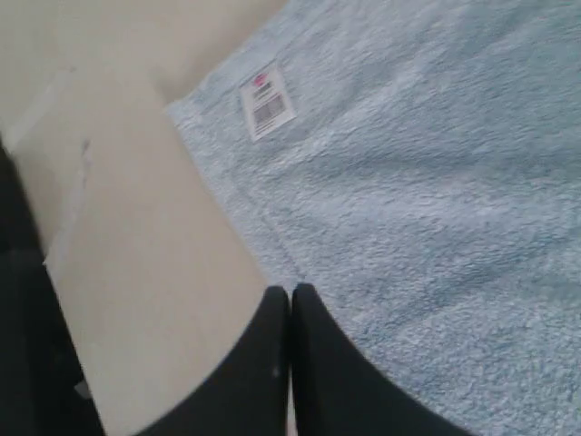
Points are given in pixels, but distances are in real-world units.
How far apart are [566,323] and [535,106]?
0.315 ft

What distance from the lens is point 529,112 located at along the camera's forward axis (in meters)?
0.207

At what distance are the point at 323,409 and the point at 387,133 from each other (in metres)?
0.186

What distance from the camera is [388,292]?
0.695 ft

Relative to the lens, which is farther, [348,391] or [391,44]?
[391,44]

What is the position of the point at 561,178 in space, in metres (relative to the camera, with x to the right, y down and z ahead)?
(0.116, -0.009, 0.193)

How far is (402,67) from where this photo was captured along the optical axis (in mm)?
241

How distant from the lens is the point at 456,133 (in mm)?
218

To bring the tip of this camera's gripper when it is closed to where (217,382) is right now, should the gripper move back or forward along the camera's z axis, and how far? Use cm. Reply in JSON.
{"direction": "back", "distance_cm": 4.8}

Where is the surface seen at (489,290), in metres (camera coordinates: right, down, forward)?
(0.086, 0.038, 0.192)

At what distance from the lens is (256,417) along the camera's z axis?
62 mm

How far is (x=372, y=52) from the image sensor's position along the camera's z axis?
25.3 centimetres

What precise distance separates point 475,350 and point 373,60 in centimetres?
15.7

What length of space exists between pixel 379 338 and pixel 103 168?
0.781ft

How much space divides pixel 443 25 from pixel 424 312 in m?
0.147

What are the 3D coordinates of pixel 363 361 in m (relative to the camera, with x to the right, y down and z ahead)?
(0.014, 0.029, 0.082)

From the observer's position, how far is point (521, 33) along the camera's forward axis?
0.218 m

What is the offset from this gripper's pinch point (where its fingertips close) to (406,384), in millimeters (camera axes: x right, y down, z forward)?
(51, 48, 76)

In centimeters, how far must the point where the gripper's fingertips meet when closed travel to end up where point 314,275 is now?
11.2

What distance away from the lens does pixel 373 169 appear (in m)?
0.231

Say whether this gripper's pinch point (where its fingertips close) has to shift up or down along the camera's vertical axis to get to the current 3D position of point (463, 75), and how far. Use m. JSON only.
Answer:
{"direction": "up", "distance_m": 0.094}

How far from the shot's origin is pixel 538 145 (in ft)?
0.658

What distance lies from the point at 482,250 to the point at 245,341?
0.146 meters
